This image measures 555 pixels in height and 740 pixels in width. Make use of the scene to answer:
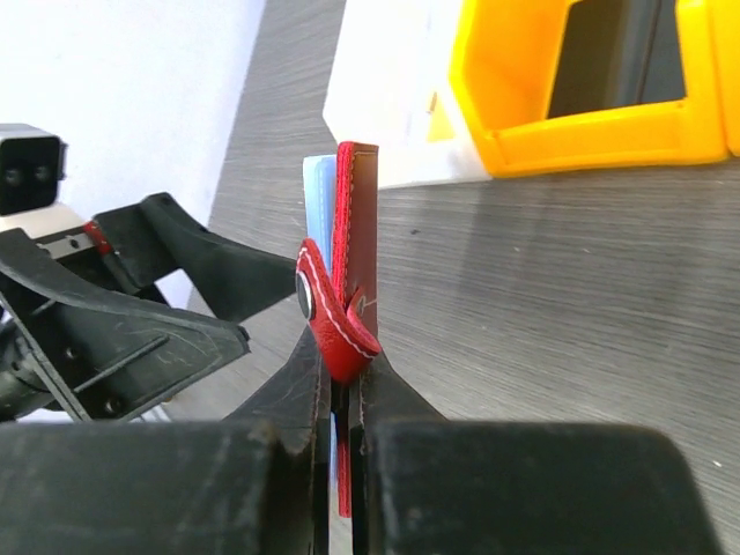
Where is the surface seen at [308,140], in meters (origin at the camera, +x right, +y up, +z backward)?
(-0.066, 0.146, -0.533)

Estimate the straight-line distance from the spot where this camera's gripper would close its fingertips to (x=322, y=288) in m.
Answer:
0.050

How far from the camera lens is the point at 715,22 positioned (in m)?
0.178

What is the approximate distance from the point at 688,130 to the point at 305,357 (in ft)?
0.634

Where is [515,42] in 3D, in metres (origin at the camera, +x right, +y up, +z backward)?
(0.083, 0.135, -0.288)

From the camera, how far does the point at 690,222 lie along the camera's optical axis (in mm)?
239

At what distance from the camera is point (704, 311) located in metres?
0.228

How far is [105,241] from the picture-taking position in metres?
0.277

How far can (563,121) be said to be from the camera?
249 mm

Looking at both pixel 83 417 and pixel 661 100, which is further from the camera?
pixel 661 100

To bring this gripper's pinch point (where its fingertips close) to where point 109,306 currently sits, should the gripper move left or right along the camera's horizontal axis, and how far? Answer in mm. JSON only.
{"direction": "left", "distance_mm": 102}

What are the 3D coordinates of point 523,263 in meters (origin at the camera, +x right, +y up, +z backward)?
(0.092, 0.009, -0.305)

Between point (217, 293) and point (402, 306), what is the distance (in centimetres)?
13.6

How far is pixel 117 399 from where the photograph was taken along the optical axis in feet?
0.735

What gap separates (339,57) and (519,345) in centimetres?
23.9

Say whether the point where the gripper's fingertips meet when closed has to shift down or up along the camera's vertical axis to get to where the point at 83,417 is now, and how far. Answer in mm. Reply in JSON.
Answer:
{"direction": "down", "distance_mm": 45}

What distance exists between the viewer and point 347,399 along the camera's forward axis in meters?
0.088

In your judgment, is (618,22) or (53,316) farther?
(618,22)

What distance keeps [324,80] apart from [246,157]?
171mm

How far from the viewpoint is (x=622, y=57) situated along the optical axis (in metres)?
0.276

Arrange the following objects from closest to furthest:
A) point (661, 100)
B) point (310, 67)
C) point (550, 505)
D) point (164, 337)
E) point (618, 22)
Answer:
point (550, 505)
point (164, 337)
point (661, 100)
point (618, 22)
point (310, 67)

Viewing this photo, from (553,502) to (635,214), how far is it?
0.264 meters

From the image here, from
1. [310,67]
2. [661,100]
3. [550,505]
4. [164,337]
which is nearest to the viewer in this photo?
[550,505]

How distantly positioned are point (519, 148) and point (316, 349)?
202mm

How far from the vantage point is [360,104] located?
37.0cm

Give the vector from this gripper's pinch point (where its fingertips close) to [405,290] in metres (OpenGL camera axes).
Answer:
(0.034, 0.007, -0.228)

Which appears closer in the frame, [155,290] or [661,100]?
[661,100]
